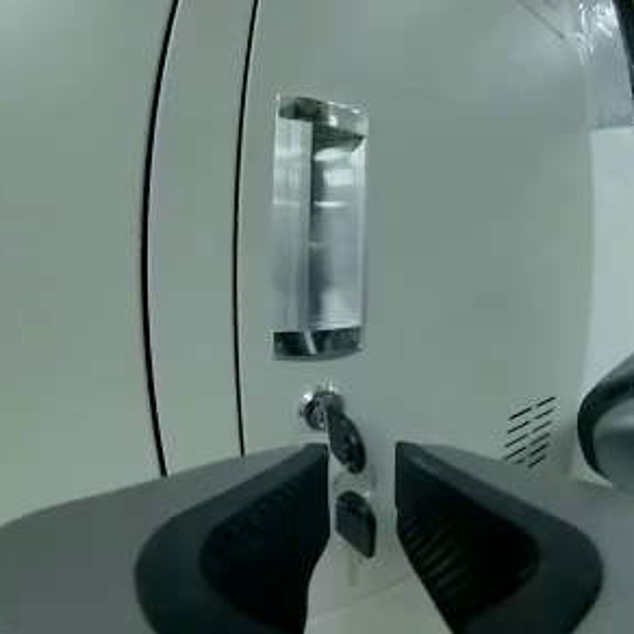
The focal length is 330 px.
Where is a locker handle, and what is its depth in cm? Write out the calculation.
Position in the image: (320, 229)
Endpoints: (317, 357), (320, 101)
Span in the image = sqrt((320 - 317)**2 + (357 - 101)**2) = 256 px
Physical span ~ 11.1 cm
Depth = focal length * physical span / span in the image = 330 * 11.1 / 256 = 14.3 cm
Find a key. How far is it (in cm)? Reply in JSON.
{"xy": [339, 437], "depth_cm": 13.4}
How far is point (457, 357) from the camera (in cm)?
18.2
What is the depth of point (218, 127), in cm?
11.0
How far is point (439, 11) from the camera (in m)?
0.160
